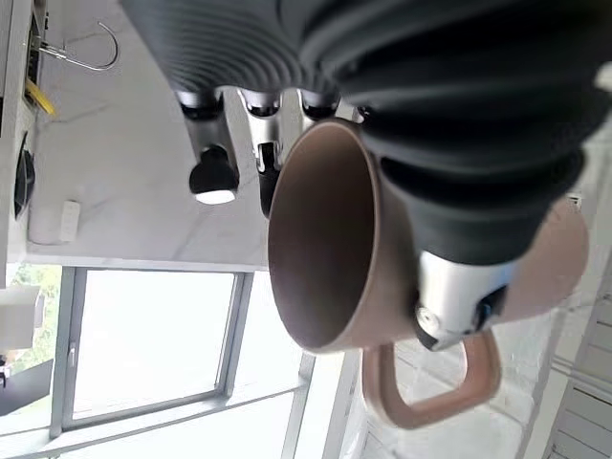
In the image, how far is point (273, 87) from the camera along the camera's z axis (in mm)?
85

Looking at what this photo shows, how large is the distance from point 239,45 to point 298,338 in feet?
0.314

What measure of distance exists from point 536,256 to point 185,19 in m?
0.130

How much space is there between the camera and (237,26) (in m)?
0.064

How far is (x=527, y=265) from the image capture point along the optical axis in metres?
0.108

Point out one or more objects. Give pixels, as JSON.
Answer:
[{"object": "mug", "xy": [335, 249]}]

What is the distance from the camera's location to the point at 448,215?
63 mm

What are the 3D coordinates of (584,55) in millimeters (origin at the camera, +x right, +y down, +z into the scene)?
(43, -30, 46)

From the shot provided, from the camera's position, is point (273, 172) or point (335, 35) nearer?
point (335, 35)

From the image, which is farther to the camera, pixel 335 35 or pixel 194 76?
pixel 194 76

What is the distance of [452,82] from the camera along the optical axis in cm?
5.1

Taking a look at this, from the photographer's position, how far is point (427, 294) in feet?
0.276

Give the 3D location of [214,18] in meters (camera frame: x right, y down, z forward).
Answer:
(-0.021, -0.049, 0.063)

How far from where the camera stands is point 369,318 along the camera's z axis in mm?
94

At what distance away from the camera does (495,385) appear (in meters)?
0.139

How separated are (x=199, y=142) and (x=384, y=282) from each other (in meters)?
0.090

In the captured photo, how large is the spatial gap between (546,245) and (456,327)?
58 mm
